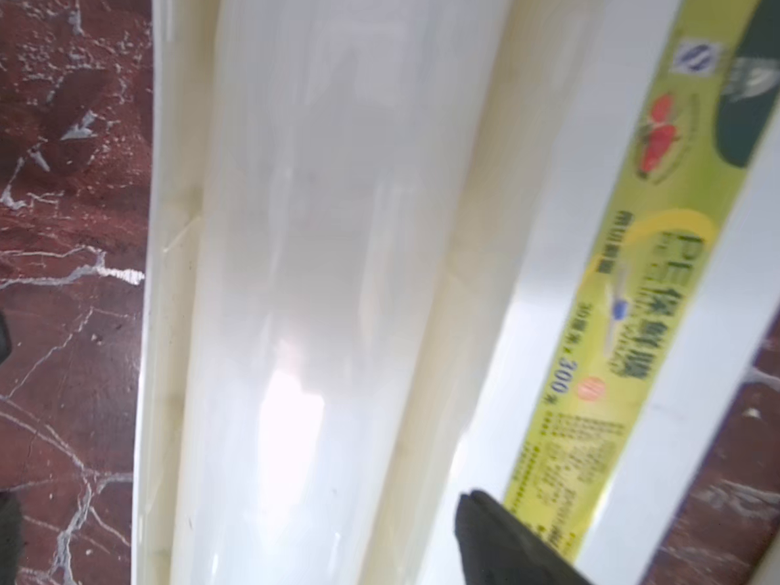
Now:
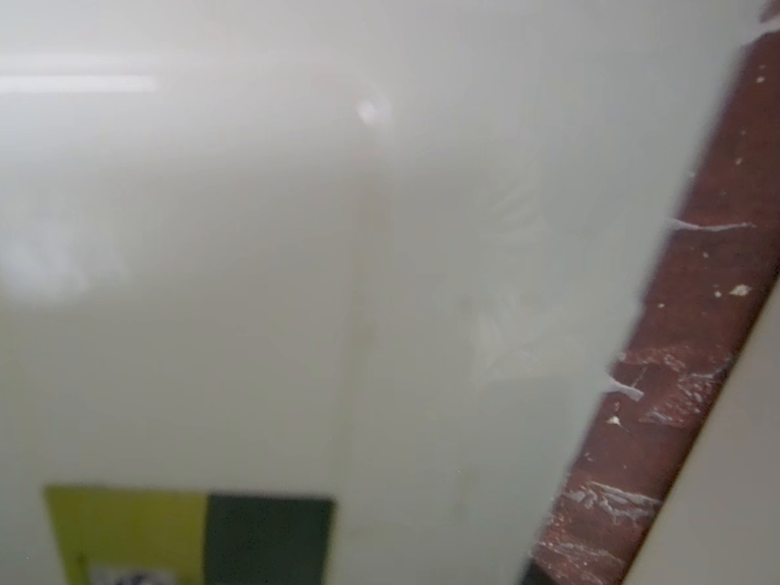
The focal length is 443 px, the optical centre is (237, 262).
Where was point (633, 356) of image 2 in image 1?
[779, 343]
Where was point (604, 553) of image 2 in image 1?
[730, 557]
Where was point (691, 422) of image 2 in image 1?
out of view
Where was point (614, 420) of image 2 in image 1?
[753, 412]
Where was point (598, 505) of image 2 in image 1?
[728, 505]
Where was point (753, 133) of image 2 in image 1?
out of view
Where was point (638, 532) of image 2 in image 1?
[769, 533]
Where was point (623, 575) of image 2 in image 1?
[749, 580]
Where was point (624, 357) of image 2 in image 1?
[769, 344]
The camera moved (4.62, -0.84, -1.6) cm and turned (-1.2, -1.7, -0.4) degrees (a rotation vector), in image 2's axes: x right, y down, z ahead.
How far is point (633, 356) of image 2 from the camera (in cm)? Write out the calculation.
Same point in image 1: (779, 343)
Lens distortion: small
Without the rotation = (779, 343) rotated by (1.2, 1.7, 0.4) degrees = (810, 340)
Shift in x = 810 - 633 = 177 px
Pixels from centre = 810 - 237 = 573 px
Depth = (focal length * move right - pixels from centre * move ahead) / shift = (443 * 4.62 - 573 * (-1.6)) / 177 = (2046.66 - (-916.8)) / 177 = 2963.46 / 177 = 16.7 cm
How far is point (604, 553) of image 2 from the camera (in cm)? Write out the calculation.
Same point in image 1: (730, 557)
Lens distortion: small, but non-square pixels can throw off triangulation
Depth by eye ~ 19.5 cm
